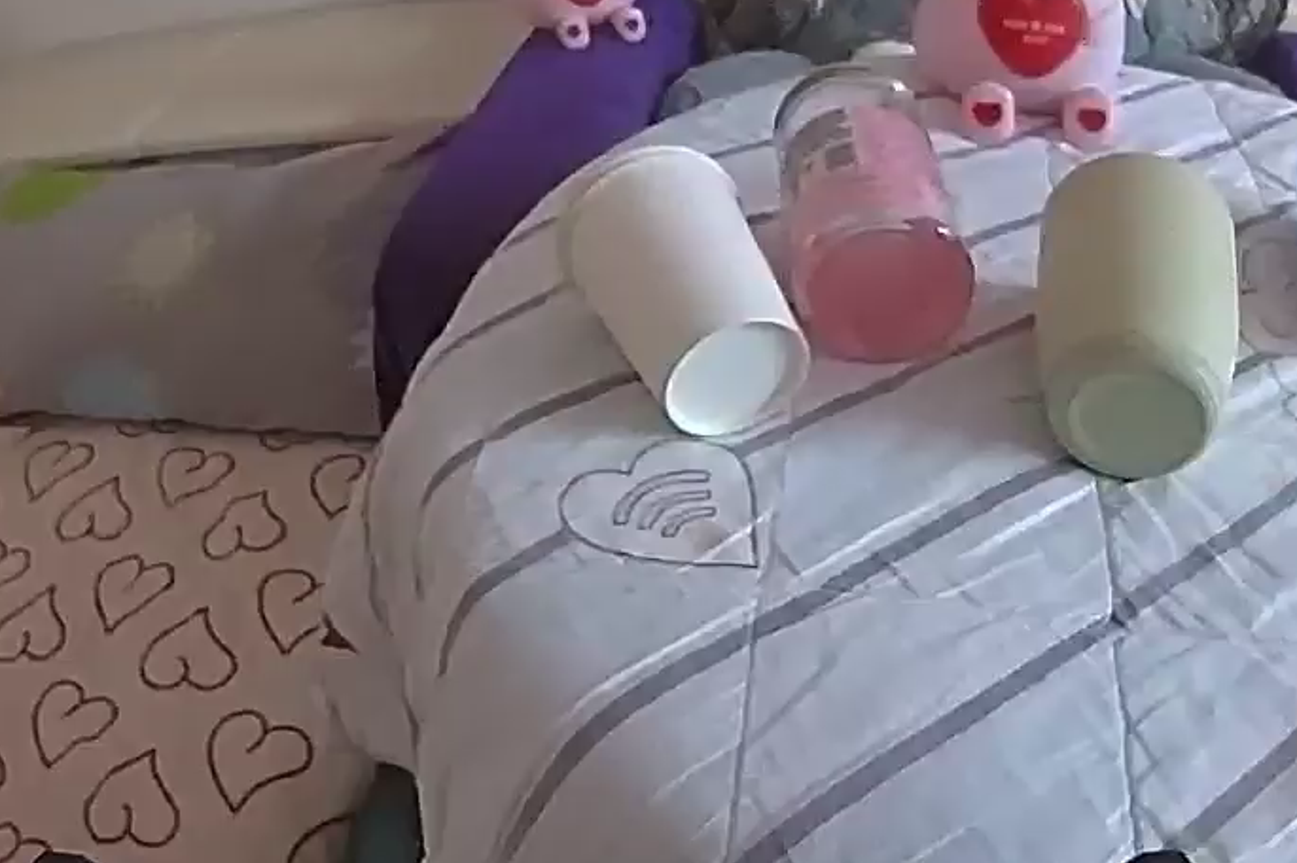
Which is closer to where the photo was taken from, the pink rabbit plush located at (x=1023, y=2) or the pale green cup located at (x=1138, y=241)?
the pale green cup
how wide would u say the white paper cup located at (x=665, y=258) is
6.0 centimetres
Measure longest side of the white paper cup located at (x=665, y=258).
11.0 centimetres
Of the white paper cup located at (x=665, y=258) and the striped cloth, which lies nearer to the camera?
the striped cloth
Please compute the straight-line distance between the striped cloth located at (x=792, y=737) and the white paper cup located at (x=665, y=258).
17.3 centimetres
